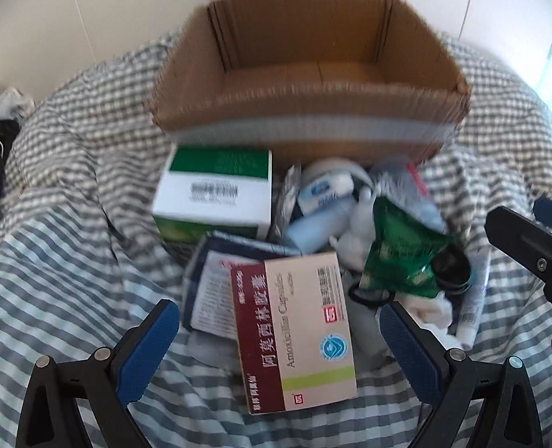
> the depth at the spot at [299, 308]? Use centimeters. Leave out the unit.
13.5
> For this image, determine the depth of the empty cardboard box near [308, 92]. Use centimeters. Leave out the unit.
13.8
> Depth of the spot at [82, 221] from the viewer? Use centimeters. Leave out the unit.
21.4
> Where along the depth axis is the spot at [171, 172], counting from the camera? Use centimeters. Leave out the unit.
16.9
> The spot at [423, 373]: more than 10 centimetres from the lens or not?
no
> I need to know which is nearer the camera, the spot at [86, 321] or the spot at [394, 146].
spot at [86, 321]
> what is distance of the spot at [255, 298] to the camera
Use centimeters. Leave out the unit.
13.8
